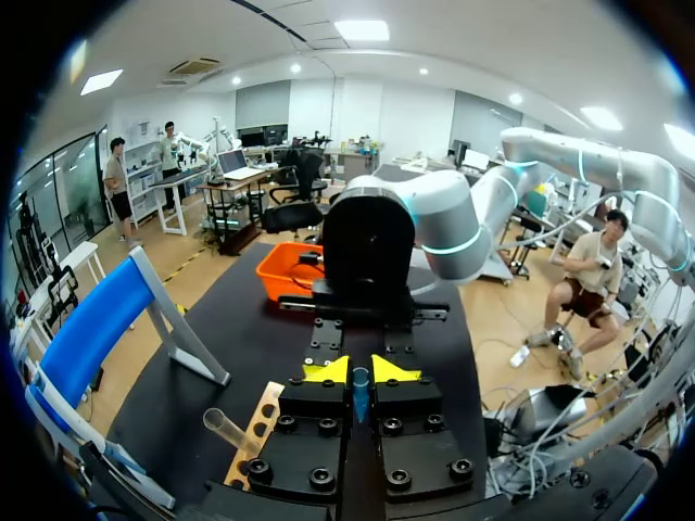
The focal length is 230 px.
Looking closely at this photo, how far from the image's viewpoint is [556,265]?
2.648m

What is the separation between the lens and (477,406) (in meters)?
0.344

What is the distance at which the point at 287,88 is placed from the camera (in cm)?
393.5

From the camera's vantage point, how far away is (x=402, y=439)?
7.1cm

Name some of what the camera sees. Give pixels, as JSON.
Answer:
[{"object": "clear test tube", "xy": [359, 393]}]

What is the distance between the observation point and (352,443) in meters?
0.289

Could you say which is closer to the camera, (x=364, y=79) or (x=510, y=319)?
(x=510, y=319)

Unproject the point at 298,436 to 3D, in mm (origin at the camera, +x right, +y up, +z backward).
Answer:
(-24, -65, -72)

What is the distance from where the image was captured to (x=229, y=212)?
2.250 meters

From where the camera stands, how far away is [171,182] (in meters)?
1.921

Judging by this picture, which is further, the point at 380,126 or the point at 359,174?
the point at 380,126

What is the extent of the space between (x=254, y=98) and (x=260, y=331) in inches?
244.71

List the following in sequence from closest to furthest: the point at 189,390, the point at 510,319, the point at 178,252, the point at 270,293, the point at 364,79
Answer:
1. the point at 189,390
2. the point at 270,293
3. the point at 510,319
4. the point at 178,252
5. the point at 364,79

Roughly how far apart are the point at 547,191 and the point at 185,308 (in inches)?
199.29

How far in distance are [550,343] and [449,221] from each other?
74.42 inches

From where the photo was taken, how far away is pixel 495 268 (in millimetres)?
2095

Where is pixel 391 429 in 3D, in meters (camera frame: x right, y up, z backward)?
(0.013, -0.061, -0.074)

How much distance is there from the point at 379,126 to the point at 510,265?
12.338ft
